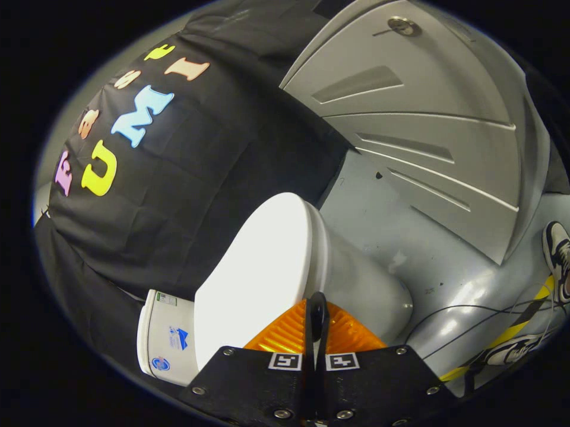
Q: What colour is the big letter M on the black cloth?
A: The letter M is light blue.
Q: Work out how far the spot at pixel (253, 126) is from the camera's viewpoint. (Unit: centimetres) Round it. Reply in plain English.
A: Approximately 88 cm.
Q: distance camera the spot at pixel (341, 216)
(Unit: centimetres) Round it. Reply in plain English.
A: 85 cm or so.
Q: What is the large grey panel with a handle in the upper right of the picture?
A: It is a door.
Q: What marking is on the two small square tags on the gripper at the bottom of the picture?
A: Each tag has a black and white square marker pattern printed on it.
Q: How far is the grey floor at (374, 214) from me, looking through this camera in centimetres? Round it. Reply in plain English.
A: Looks like 68 cm.
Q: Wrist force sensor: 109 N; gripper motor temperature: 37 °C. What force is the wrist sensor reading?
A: The wrist force sensor reads 109 N.
